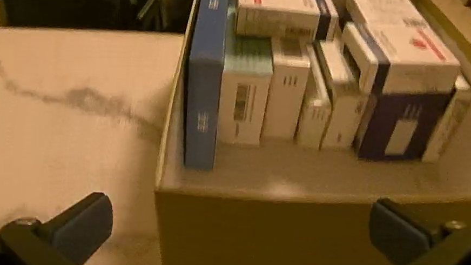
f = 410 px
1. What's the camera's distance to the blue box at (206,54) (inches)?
around 9.9 inches
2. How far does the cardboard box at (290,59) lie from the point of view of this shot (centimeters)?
around 30.2 centimeters
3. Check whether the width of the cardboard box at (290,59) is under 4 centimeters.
yes
